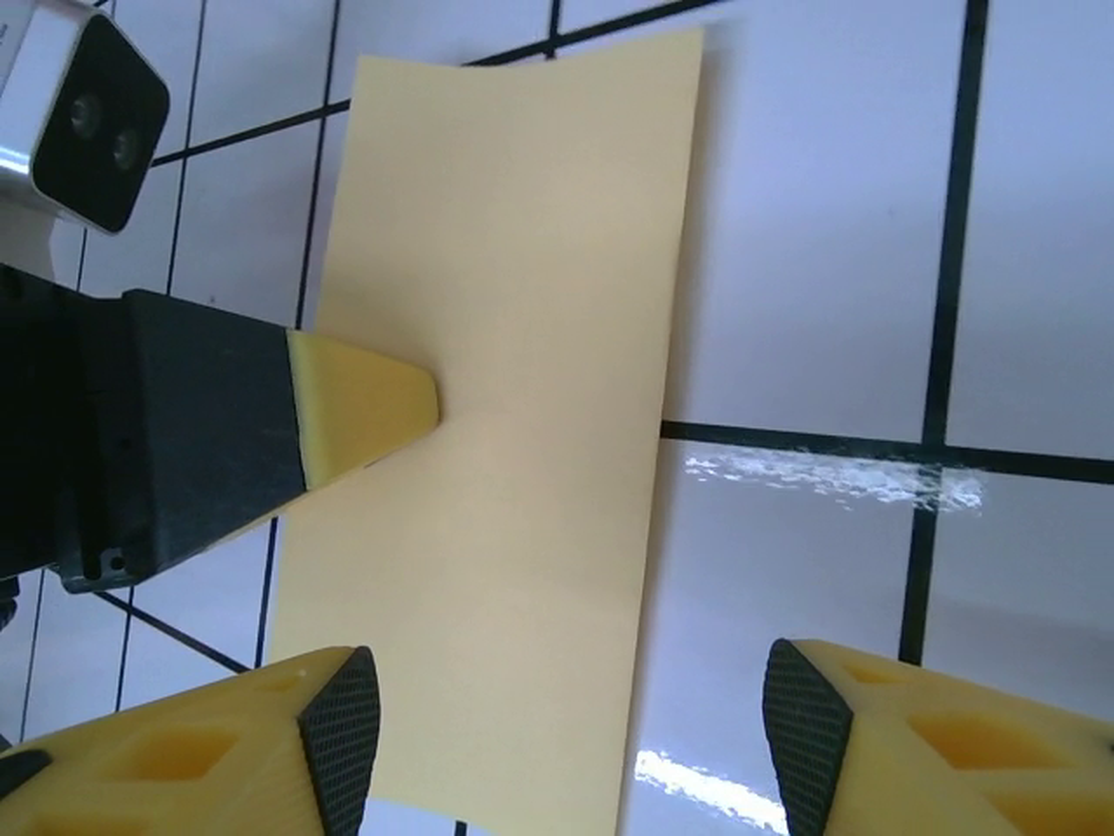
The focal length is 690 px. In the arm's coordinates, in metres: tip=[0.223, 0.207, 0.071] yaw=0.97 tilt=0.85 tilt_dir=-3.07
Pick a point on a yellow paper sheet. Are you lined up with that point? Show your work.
Yellow paper sheet: at (505, 242)
Spot straight below the gripper: (740, 628)
Error right in the picture ≈ -0.058 m
Error up in the picture ≈ 0.099 m
Picture right, in the arm's axes = (cos(yaw), sin(yaw)) = (cos(0.97), sin(0.97)) = (0.565, 0.825)
Picture up, in the arm's axes = (-sin(yaw), cos(yaw)) = (-0.825, 0.565)
Move = error right * picture right + error up * picture up = -0.058 * (0.565, 0.825) + 0.099 * (-0.825, 0.565) = (-0.114, 0.008) m
Goal = tip + move = (0.223, 0.207) + (-0.114, 0.008) = (0.109, 0.215) m
Length of the move = sqrt((-0.114)^2 + 0.008^2) = 0.114 m
Lined up (within 0.02 m)? 0.114 >= 0.02, so no
